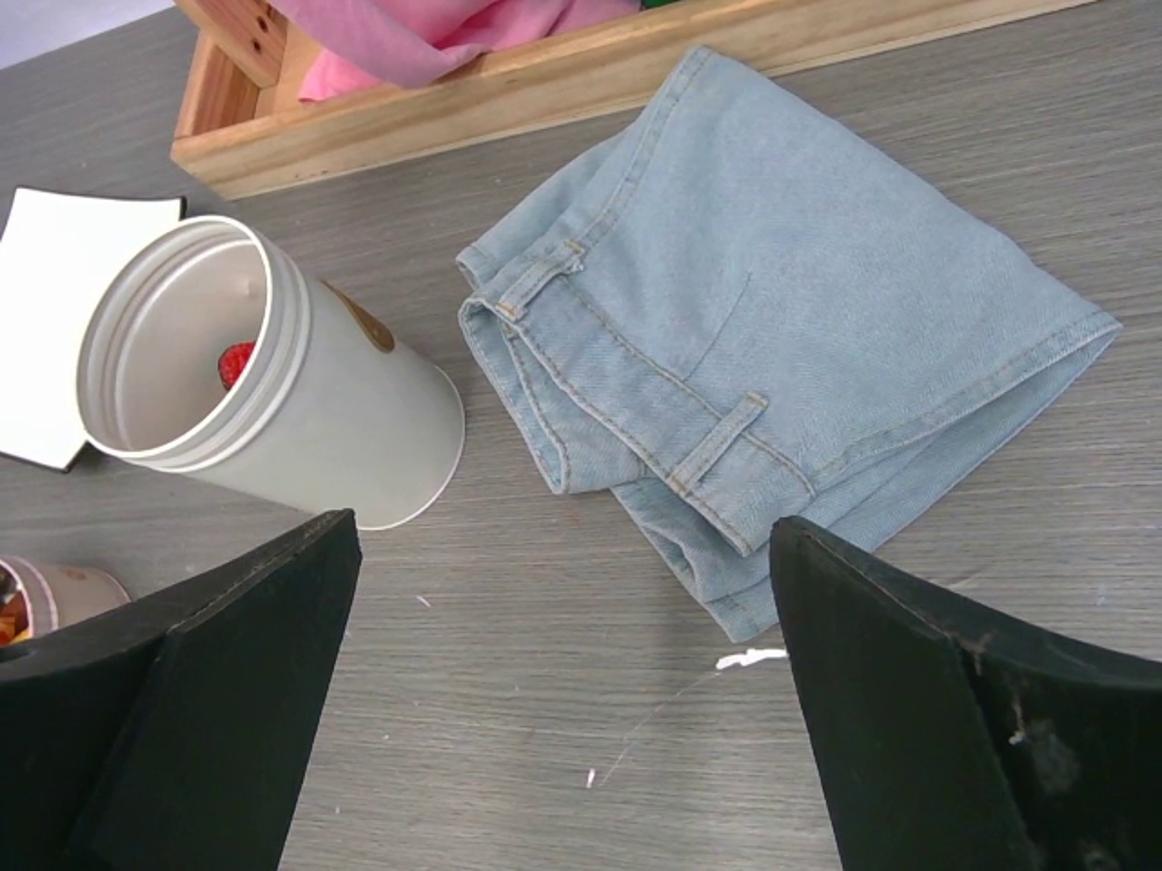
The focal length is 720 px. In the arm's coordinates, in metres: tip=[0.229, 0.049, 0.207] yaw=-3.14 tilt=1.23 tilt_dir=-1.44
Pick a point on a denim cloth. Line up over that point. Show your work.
Denim cloth: pixel (732, 325)
Where the gripper would land: (701, 612)
Offset right in the picture ≈ 0.021 m
Offset up in the picture ≈ 0.137 m
Picture right, in the arm's axes = (cos(yaw), sin(yaw)) = (cos(-3.14), sin(-3.14)) = (-1.000, -0.002)
Picture up, in the arm's axes = (-sin(yaw), cos(yaw)) = (0.002, -1.000)
Move = offset right * picture right + offset up * picture up = 0.021 * (-1.000, -0.002) + 0.137 * (0.002, -1.000) = (-0.021, -0.137) m
Goal = tip + move = (0.229, 0.049) + (-0.021, -0.137) = (0.208, -0.088) m
Distance to move = sqrt((-0.021)^2 + (-0.137)^2) = 0.139 m
Already lined up (within 0.02 m)? 0.139 >= 0.02, so no
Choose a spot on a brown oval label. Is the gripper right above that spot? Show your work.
Brown oval label: pixel (382, 336)
Where the gripper would land: (701, 612)
Offset right in the picture ≈ -0.137 m
Offset up in the picture ≈ 0.129 m
Picture right, in the arm's axes = (cos(yaw), sin(yaw)) = (cos(-3.14), sin(-3.14)) = (-1.000, -0.002)
Picture up, in the arm's axes = (-sin(yaw), cos(yaw)) = (0.002, -1.000)
Move = offset right * picture right + offset up * picture up = -0.137 * (-1.000, -0.002) + 0.129 * (0.002, -1.000) = (0.137, -0.129) m
Goal = tip + move = (0.229, 0.049) + (0.137, -0.129) = (0.366, -0.080) m
Distance to move = sqrt(0.137^2 + (-0.129)^2) = 0.188 m
Lined up (within 0.02 m)? 0.188 >= 0.02, so no
